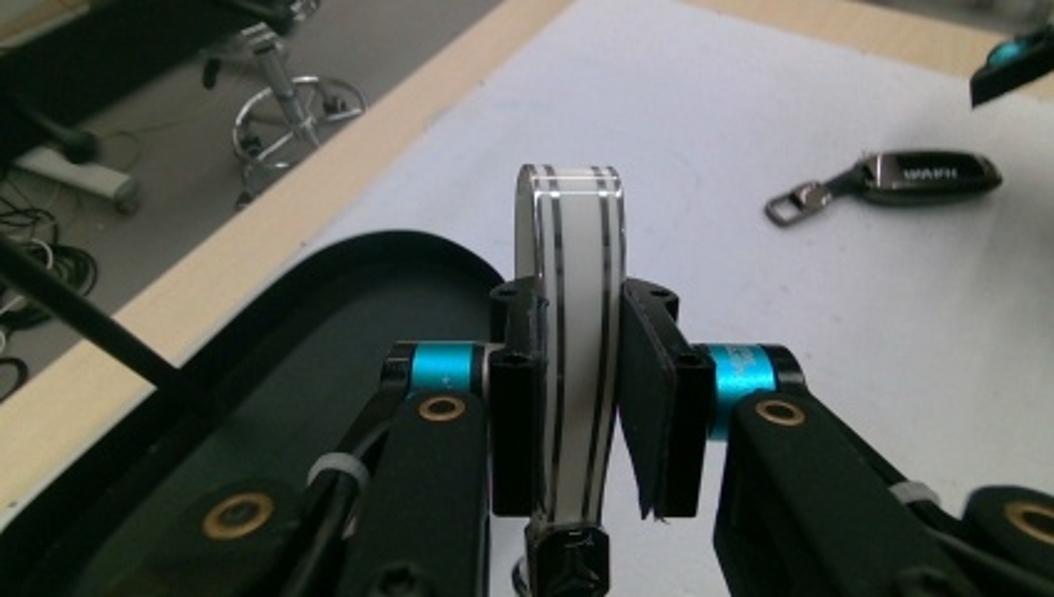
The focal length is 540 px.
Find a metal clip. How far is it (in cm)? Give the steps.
Position in the image: (811, 195)
Endpoints: (771, 218), (828, 189)
Span in the image = sqrt((828 - 771)**2 + (218 - 189)**2) = 64 px
Physical span ~ 4.4 cm
Distance from the camera = focal length * physical span / span in the image = 540 * 4.4 / 64 = 37.1 cm
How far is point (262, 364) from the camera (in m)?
0.305
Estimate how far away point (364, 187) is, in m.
0.413
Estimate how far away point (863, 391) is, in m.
0.282
